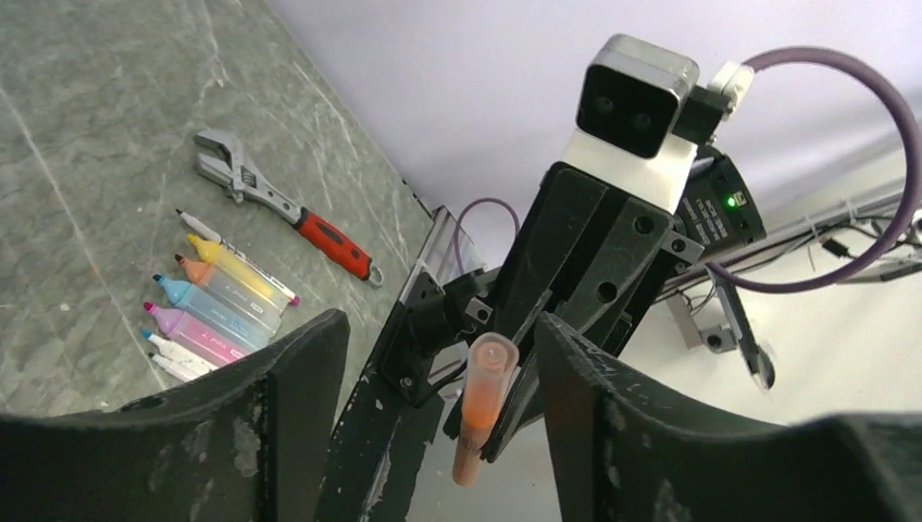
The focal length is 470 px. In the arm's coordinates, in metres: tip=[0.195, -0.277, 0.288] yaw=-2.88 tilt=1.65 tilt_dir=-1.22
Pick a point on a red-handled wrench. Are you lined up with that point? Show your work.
Red-handled wrench: pixel (232, 171)
Spot straight below the gripper: (75, 503)
Gap right in the image ≈ -0.030 m, after correcting for the viewing angle (in raw pixels, the point is right of the landing spot)
Gap up in the image ≈ 0.286 m
Image right, in the arm's axes = (cos(yaw), sin(yaw)) = (cos(-2.88), sin(-2.88)) = (-0.966, -0.259)
Image up, in the arm's axes = (-sin(yaw), cos(yaw)) = (0.259, -0.966)
Move = gap right × image right + gap up × image up = -0.030 × (-0.966, -0.259) + 0.286 × (0.259, -0.966) = (0.103, -0.269) m
Target = tip + move = (0.195, -0.277) + (0.103, -0.269) = (0.298, -0.546) m
Length of the move = √(0.103² + (-0.269)²) = 0.288 m
Lined up (within 0.02 m)? 0.288 ≥ 0.02, so no
